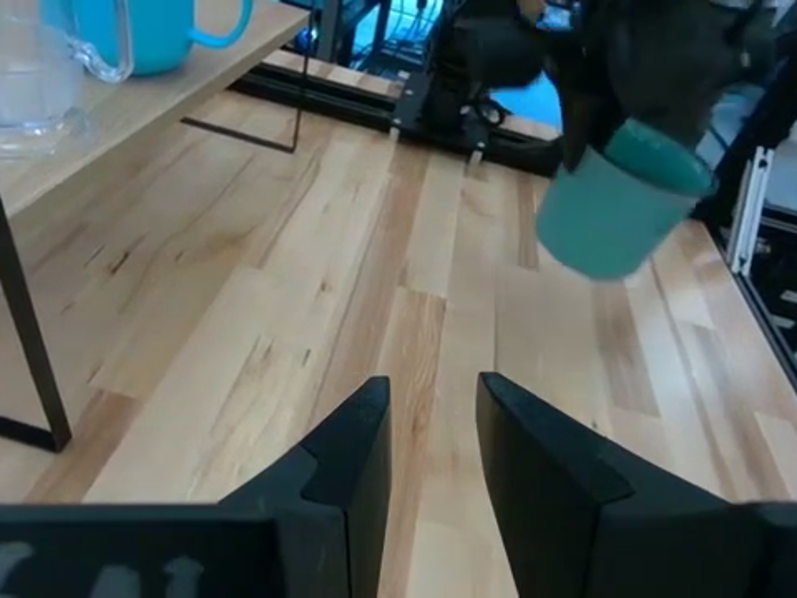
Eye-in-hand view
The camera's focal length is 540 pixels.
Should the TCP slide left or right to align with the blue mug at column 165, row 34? For the blue mug at column 165, row 34, it's left.
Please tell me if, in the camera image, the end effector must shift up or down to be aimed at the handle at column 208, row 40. Needs to go up.
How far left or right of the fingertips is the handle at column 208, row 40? Roughly 0.12 m left for the handle at column 208, row 40.
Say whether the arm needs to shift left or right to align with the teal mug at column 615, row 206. Pretty sure it's right.
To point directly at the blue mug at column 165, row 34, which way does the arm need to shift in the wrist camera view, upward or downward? The answer is up.
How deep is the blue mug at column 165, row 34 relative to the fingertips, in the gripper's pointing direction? Around 0.25 m to go.
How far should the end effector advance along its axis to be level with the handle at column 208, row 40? 0.26 m along the approach axis.
